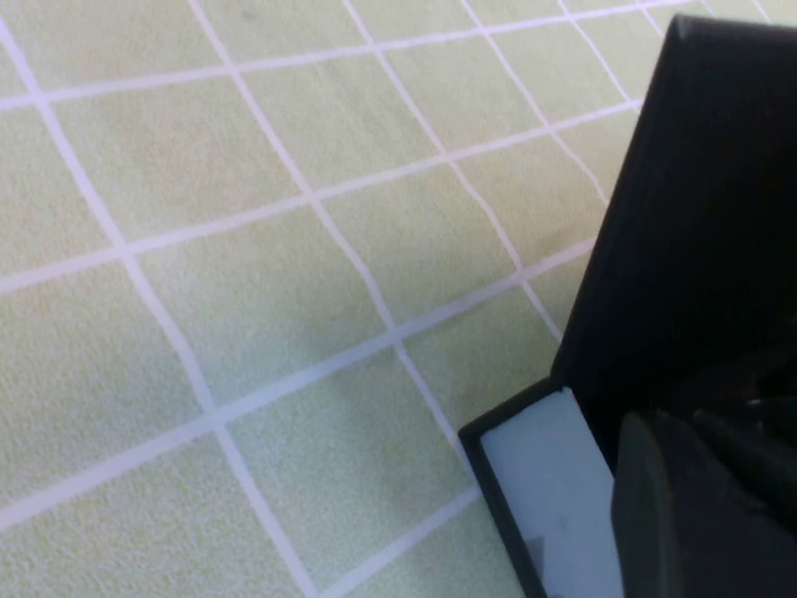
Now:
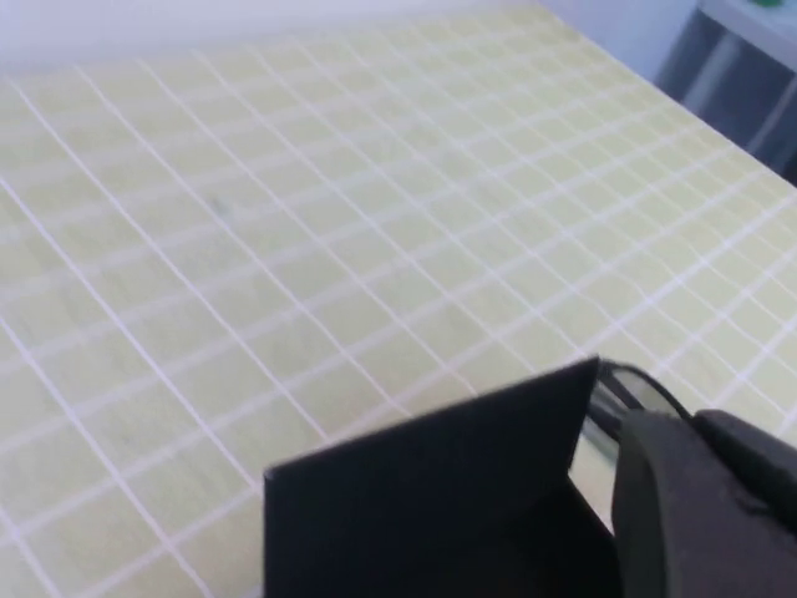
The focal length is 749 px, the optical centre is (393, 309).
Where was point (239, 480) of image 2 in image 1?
[425, 148]
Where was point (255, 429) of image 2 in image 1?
[448, 82]
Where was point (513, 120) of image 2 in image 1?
out of view
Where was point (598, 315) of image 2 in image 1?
out of view
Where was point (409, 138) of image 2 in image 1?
out of view
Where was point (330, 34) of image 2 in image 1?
out of view
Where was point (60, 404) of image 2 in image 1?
out of view
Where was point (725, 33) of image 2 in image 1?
out of view
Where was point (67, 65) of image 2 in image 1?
out of view
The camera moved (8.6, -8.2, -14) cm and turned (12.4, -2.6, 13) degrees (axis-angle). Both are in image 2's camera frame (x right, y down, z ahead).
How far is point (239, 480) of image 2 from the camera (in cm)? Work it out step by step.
Match in image 1: (425, 148)
Lens distortion: small
Corrected for the turn = (425, 148) rotated by (-12.4, 2.6, -13) degrees = (440, 304)
Disparity in x = 440 - 239 = 201 px
Pixels from centre = 440 - 393 = 47 px
Depth = (focal length * move right - pixels from centre * move ahead) / disparity = (749 * 8.6 - 47 * (-14)) / 201 = (6441.4 - (-658)) / 201 = 7099.4 / 201 = 35.3 cm
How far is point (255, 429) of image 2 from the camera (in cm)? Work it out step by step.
Match in image 1: (448, 82)
Lens distortion: small
Corrected for the turn = (448, 82) rotated by (-12.4, 2.6, -13) degrees = (447, 239)
Disparity in x = 447 - 255 = 192 px
Pixels from centre = 447 - 393 = 54 px
Depth = (focal length * move right - pixels from centre * move ahead) / disparity = (749 * 8.6 - 54 * (-14)) / 192 = (6441.4 - (-756)) / 192 = 7197.4 / 192 = 37.5 cm
